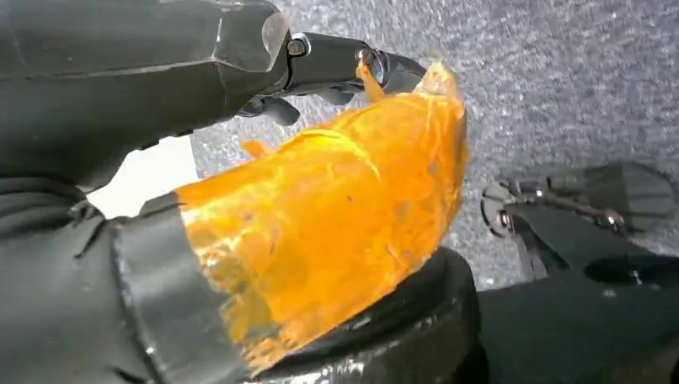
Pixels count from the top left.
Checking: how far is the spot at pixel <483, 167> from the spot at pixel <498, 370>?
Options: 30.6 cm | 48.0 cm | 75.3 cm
48.0 cm

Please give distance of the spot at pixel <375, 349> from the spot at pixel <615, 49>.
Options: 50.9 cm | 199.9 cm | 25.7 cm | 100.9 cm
50.9 cm

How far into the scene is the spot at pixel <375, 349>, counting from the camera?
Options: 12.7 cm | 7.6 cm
7.6 cm

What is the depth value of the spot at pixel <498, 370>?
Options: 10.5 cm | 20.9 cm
10.5 cm

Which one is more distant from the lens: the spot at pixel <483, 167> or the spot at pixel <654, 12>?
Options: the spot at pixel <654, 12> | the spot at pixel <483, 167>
the spot at pixel <483, 167>

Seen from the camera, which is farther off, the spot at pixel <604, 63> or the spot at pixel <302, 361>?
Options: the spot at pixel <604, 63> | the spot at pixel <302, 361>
the spot at pixel <604, 63>

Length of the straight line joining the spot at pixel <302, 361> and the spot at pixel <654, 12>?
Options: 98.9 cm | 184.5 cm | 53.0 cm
53.0 cm

